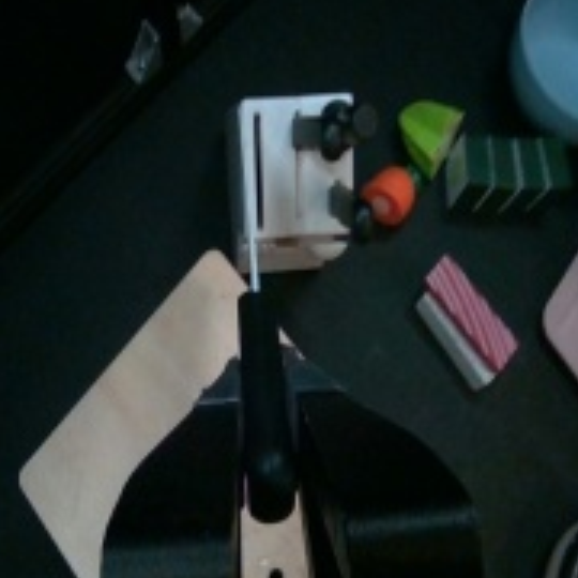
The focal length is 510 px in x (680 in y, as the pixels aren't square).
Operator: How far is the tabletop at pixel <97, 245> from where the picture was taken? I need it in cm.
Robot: 40.4
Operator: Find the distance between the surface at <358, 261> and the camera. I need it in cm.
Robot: 42.4
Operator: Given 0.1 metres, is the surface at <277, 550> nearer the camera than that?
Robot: No
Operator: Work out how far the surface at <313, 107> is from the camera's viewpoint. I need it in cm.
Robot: 29.8
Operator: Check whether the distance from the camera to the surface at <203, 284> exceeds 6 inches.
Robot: Yes
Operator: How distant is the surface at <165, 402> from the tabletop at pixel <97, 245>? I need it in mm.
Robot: 176
